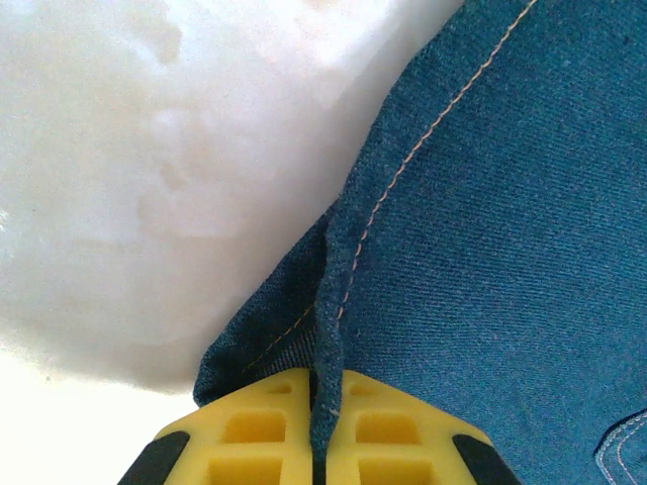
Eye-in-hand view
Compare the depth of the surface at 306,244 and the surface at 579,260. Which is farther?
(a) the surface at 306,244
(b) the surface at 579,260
b
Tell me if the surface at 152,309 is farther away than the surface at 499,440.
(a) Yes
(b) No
b
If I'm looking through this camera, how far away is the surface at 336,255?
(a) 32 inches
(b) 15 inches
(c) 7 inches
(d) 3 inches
d
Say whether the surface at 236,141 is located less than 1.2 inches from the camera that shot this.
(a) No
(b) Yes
a
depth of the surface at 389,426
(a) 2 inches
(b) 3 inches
b
